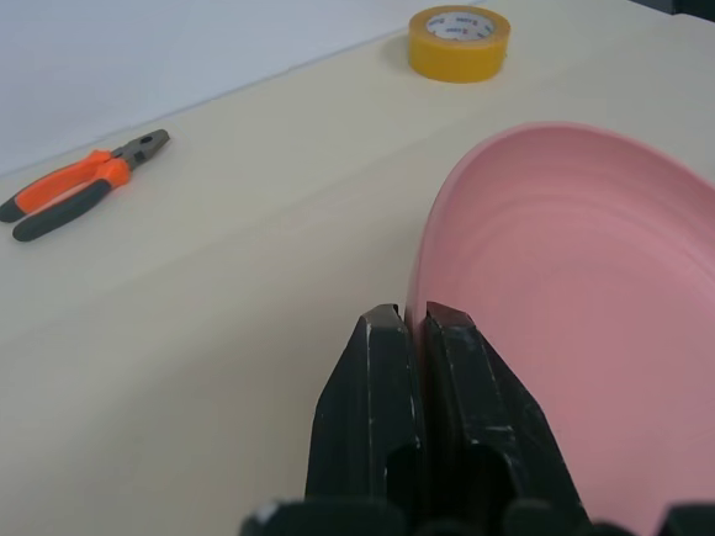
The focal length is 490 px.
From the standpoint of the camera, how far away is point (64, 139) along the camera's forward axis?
0.40 meters

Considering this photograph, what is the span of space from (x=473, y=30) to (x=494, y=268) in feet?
1.39

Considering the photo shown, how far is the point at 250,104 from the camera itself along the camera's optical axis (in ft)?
1.50

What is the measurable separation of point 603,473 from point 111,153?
1.257 ft

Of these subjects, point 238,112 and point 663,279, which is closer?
point 663,279

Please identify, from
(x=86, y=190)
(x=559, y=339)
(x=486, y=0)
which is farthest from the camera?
(x=486, y=0)

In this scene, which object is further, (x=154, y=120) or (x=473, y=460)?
(x=154, y=120)

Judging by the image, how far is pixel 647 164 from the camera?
17.7 cm

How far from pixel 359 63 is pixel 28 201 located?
328 millimetres

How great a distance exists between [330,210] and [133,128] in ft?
0.67

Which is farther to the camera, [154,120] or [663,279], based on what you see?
[154,120]

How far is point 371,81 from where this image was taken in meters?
0.48

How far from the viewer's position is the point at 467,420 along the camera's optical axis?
6.4cm

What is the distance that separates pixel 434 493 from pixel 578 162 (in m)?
0.14

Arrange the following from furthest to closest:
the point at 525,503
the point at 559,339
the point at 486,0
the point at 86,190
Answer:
the point at 486,0
the point at 86,190
the point at 559,339
the point at 525,503

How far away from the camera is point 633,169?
0.582 feet

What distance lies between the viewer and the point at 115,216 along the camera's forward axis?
351mm

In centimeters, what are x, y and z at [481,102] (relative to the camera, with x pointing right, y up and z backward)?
(11.6, 15.5, -45.6)

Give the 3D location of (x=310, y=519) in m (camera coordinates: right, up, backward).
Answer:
(-0.005, -0.026, -0.049)

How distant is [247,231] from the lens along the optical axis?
0.34 m

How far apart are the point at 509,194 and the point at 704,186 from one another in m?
0.09

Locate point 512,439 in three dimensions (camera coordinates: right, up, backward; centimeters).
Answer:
(2.0, -2.2, -6.2)

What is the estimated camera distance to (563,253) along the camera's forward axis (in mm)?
165
